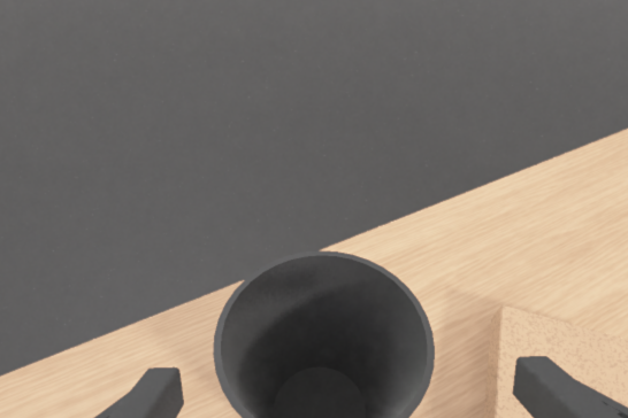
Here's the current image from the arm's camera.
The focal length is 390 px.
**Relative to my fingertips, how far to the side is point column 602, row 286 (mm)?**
right: 219 millimetres

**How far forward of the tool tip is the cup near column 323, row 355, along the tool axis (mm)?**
116 millimetres

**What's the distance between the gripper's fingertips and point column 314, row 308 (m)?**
0.09 metres

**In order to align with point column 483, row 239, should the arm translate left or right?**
right

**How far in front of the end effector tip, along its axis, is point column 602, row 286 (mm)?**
182 millimetres

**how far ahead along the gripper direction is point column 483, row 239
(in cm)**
22 centimetres

